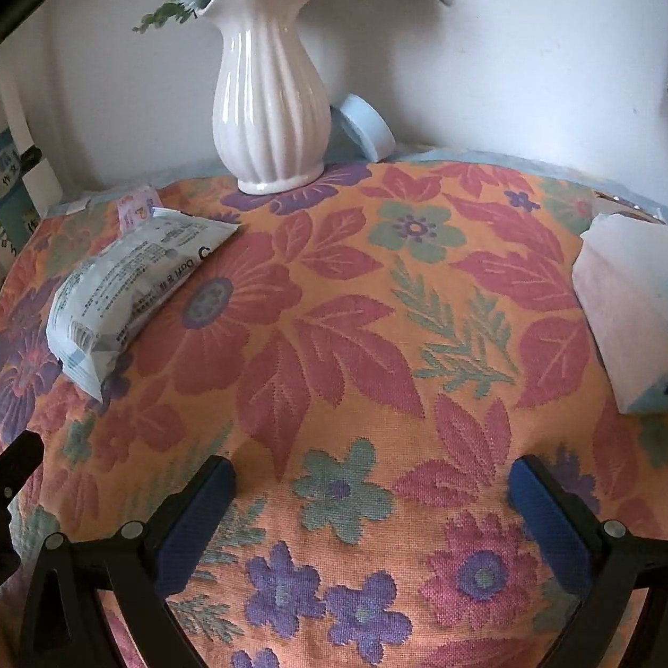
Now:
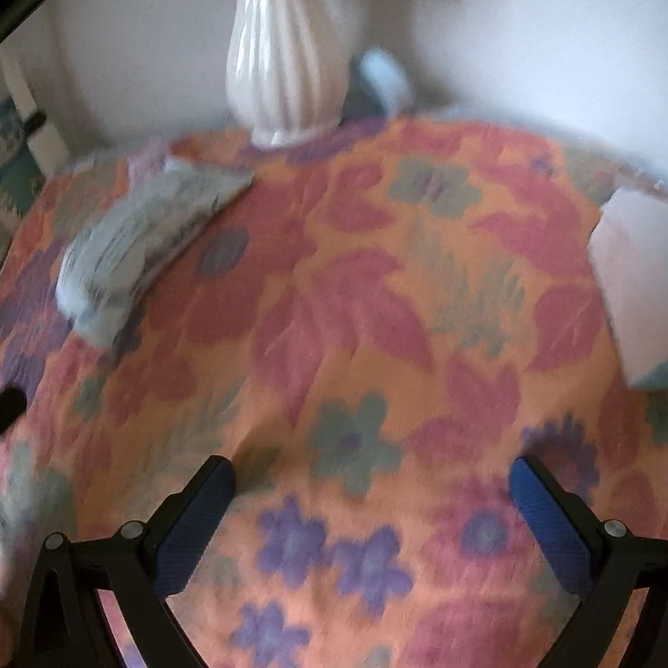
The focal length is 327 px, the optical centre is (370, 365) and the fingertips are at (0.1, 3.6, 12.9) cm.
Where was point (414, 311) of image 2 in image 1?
[399, 355]
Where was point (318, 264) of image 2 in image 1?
[303, 311]
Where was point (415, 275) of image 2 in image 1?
[399, 319]
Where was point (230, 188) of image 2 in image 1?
[216, 235]
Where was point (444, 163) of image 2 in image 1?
[425, 205]
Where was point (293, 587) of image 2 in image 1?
[286, 634]
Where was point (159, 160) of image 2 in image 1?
[148, 206]
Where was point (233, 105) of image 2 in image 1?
[220, 152]
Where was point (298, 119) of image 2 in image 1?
[282, 166]
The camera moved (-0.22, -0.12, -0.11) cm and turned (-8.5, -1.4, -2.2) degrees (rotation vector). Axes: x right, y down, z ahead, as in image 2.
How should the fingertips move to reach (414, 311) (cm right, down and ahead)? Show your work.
Same point in image 1: (399, 355)
Lens distortion: small
Corrected for the turn = (399, 355) rotated by (8.5, 1.4, 2.2) degrees = (409, 307)
Shift in x = 409 - 414 = -5 px, too small to triangulate
Depth by eye ≈ 13.4 cm
Right of the camera = (x - centre x) * depth / focal length = (414 - 370) * 13.4 / 327 = 1.8 cm
Down from the camera = (y - centre y) * depth / focal length = (311 - 365) * 13.4 / 327 = -2.2 cm
From the fingertips = (right, down, depth) - fingertips = (1.8, -2.2, 13.4) - (0.1, 3.6, 12.9) = (1.7, -5.8, 0.5) cm
Between the fingers? no
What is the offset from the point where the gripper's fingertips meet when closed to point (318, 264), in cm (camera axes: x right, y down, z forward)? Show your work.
Same point in image 1: (303, 311)
Lens distortion: small
Corrected for the turn = (303, 311) rotated by (8.5, 1.4, 2.2) degrees = (312, 257)
Shift in y = 257 - 264 = -7 px, too small to triangulate
Depth by eye ≈ 14.5 cm
Right of the camera ≈ -2.4 cm
Down from the camera ≈ -4.7 cm
From the fingertips = (right, down, depth) - fingertips = (-2.4, -4.7, 14.5) - (0.1, 3.6, 12.9) = (-2.5, -8.3, 1.6) cm
Between the fingers? no
